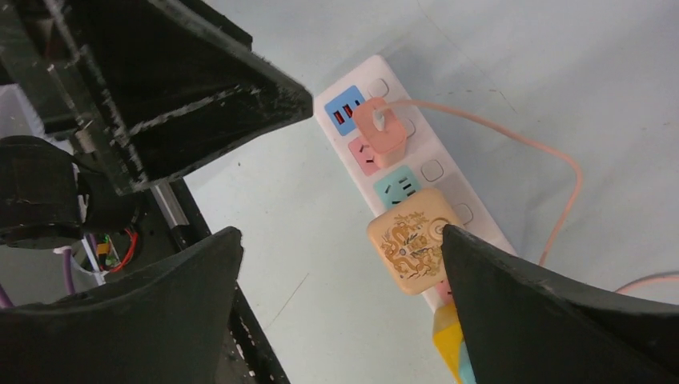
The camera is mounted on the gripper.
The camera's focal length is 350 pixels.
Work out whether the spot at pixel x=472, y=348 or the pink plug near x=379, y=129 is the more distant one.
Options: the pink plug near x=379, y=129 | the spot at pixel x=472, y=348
the pink plug near x=379, y=129
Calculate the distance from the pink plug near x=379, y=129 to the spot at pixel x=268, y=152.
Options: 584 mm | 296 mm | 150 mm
150 mm
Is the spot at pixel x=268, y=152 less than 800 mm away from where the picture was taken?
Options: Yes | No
Yes
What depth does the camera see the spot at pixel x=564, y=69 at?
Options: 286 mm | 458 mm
286 mm
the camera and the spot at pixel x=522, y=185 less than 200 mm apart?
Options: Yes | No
No
